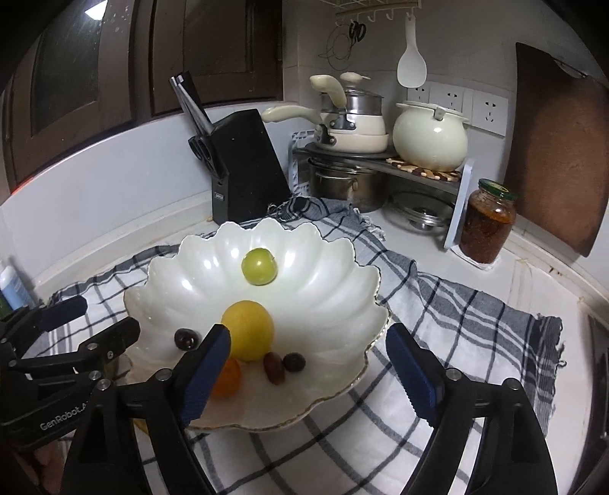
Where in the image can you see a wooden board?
(559,152)

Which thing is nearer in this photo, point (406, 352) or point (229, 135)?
point (406, 352)

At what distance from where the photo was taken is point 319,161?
48.9 cm

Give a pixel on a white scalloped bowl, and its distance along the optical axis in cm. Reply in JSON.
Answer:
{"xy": [323, 300], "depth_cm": 28.7}

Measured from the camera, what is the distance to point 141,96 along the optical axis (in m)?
0.312

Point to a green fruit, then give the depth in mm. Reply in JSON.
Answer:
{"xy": [259, 266], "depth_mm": 293}

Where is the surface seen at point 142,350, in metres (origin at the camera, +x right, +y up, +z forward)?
(-0.169, -0.090, 0.184)

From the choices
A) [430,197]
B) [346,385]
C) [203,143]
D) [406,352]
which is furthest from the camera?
[430,197]

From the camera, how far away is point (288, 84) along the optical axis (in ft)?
1.687

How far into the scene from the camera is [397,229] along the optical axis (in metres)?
0.465

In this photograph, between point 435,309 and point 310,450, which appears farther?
point 435,309

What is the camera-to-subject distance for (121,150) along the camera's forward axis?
12.11 inches

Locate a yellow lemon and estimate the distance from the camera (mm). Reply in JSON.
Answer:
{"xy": [249, 329], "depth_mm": 201}

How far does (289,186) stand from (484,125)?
1.627 feet

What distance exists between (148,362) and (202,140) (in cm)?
33.9

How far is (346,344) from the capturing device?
0.731 ft

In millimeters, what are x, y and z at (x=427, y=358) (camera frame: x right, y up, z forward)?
(47, -38, 78)

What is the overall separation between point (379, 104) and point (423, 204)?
0.795 feet

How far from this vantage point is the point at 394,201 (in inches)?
17.96

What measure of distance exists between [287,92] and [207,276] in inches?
21.53

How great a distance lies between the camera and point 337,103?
376 mm

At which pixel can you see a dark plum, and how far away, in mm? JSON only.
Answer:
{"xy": [186, 339], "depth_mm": 218}

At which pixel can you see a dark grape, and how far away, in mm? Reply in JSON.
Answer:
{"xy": [294, 361], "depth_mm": 211}
